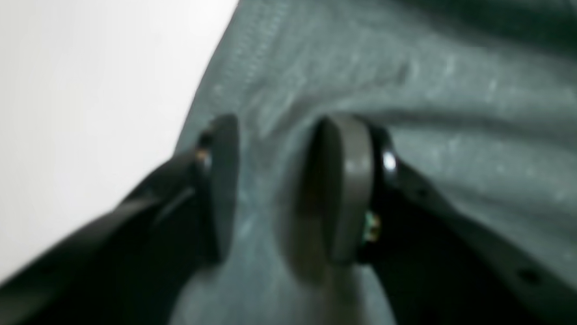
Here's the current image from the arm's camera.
The spot at (x=139, y=281) is at a depth of 7 centimeters.
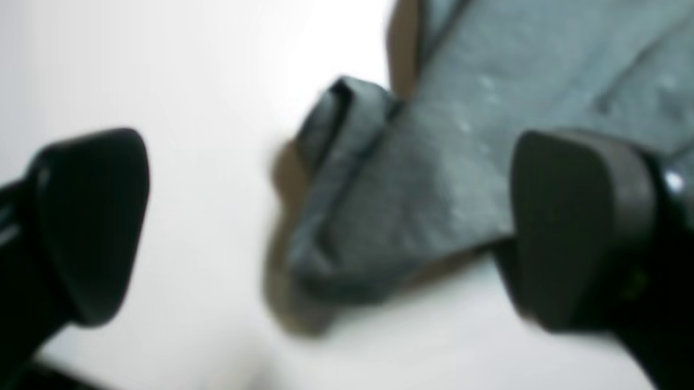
The spot at (x=59, y=108) is at a depth of 19 centimeters.
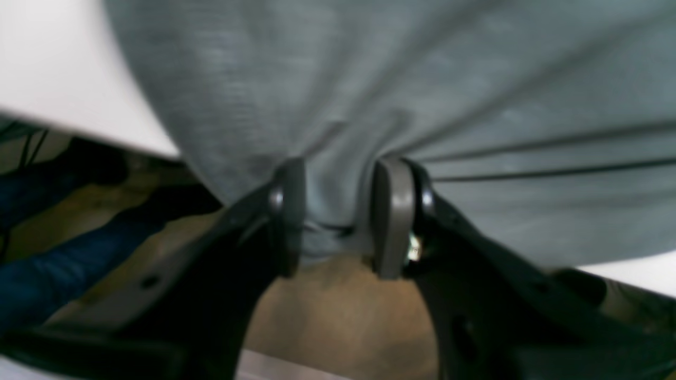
The spot at (x=505, y=255) is at a depth of 7 centimeters.
